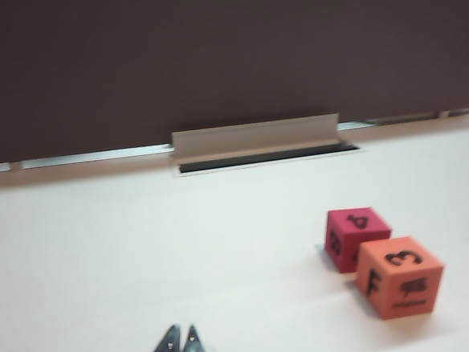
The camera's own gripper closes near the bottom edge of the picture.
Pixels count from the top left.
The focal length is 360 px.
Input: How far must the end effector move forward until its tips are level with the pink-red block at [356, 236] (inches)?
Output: Roughly 9.5 inches ahead of the tips.
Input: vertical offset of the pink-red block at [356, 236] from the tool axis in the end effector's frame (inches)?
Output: Move the gripper 5.5 inches down.
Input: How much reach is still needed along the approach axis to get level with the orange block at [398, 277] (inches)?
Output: That'd be 6.9 inches.
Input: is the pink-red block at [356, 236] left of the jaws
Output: No
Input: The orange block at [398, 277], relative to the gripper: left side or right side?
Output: Right, no doubt.
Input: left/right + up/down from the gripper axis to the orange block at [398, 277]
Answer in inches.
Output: The gripper should go 6.3 inches right and 5.3 inches down.
